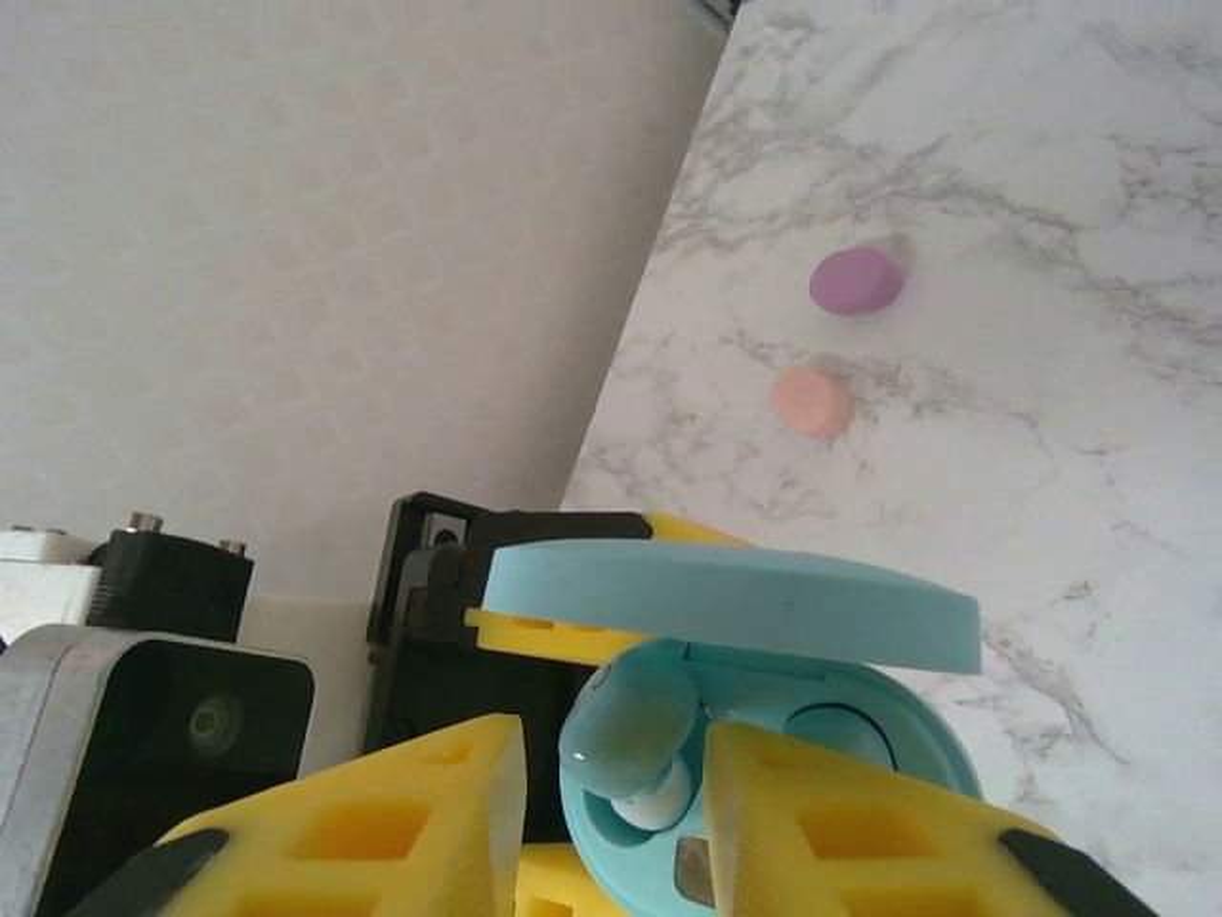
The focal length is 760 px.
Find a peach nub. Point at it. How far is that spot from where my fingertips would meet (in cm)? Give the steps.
Where the fingertips would meet: pixel (614, 750), depth ~ 9.3 cm
Peach nub: pixel (812, 402), depth ~ 49.7 cm
Ahead = object depth - fingertip depth = 49.7 - 9.3 = 40.4 cm
Right of the fingertips ~ 13.2 cm
Down from the fingertips ~ -7.6 cm
Total distance = sqrt(ahead**2 + right**2 + down**2) = sqrt(40.4**2 + 13.2**2 + (-7.6)**2) = 43.2 cm
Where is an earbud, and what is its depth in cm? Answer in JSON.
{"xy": [631, 734], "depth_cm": 9.7}
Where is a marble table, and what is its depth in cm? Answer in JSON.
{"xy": [1070, 480], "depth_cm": 38.4}
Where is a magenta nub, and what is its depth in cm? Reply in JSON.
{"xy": [858, 281], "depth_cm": 49.3}
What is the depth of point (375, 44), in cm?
61.3
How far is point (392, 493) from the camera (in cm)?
71.2
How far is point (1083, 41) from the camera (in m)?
0.44
